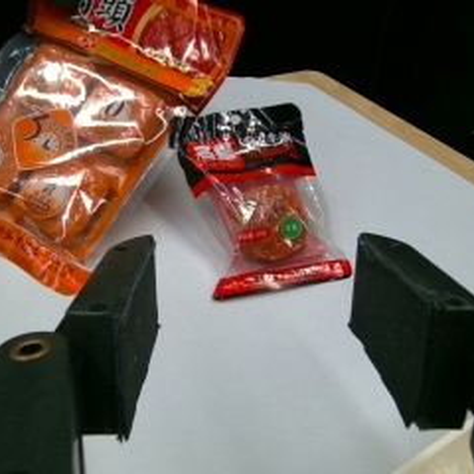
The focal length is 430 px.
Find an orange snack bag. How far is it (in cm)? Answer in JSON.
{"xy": [52, 149], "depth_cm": 33.5}
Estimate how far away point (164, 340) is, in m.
0.28
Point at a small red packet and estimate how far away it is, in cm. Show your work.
Pixel: (261, 204)
Endpoints: (237, 109), (284, 287)
Size in the image = √((284 - 237)² + (287 - 109)²) = 184 px
Physical size ≈ 14.4 cm
Distance from the camera = focal length · physical size / size in the image = 430 · 14.4 / 184 = 33.7 cm
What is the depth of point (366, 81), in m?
1.49
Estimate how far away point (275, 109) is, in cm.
34.4
